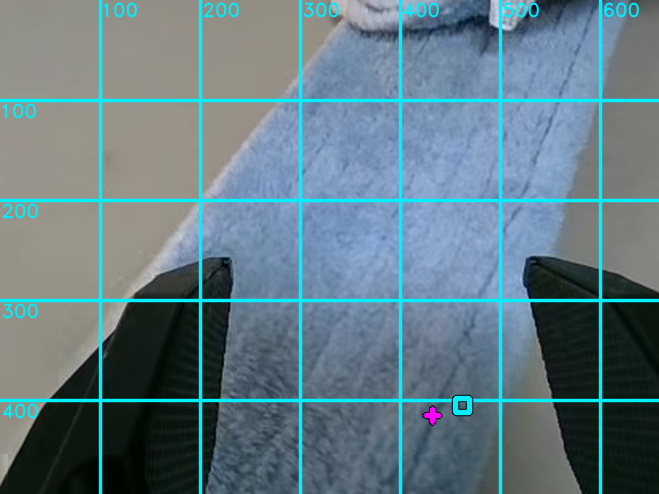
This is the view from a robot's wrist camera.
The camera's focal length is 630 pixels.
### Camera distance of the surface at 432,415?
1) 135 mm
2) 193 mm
1

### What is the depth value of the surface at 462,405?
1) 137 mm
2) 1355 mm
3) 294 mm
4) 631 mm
1

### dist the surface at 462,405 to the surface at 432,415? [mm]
7 mm.

